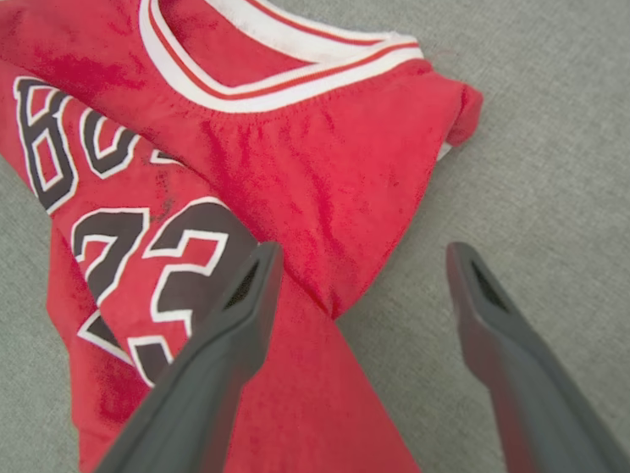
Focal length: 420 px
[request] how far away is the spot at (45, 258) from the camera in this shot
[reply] 227 mm
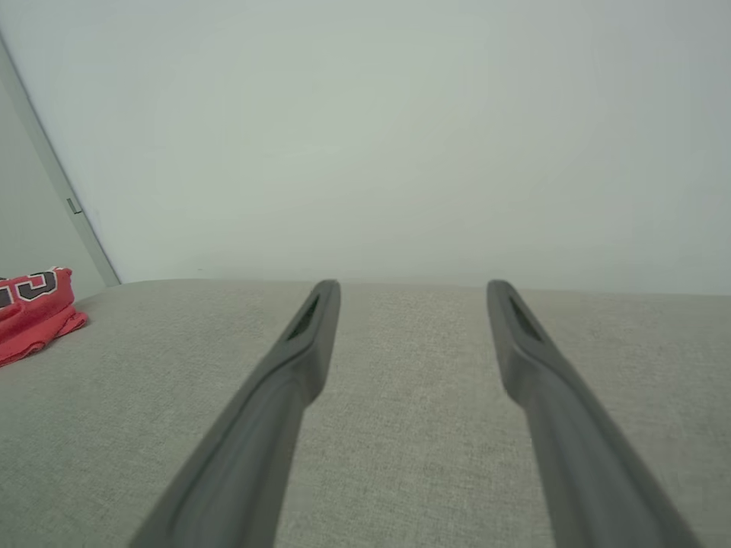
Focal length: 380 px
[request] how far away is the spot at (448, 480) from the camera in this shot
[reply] 211 mm
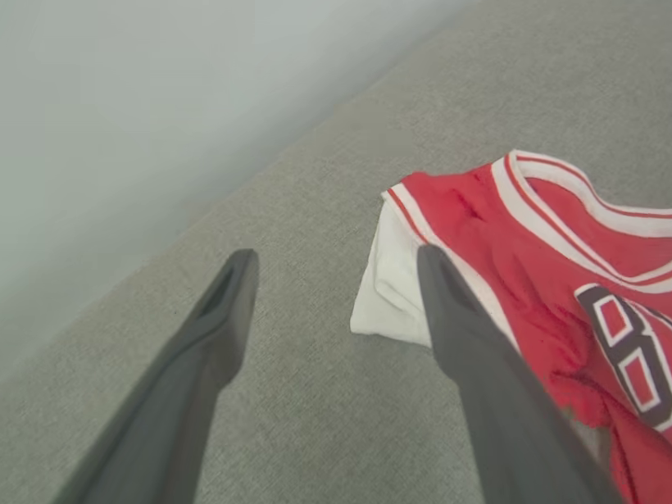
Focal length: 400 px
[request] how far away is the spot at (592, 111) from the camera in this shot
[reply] 292 mm
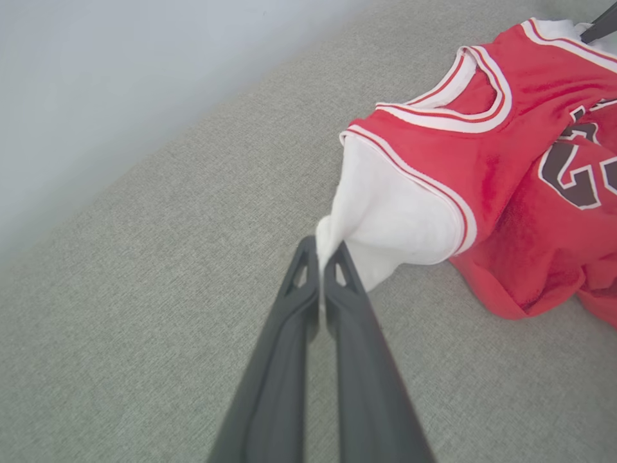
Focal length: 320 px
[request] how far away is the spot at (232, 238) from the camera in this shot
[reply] 250 mm
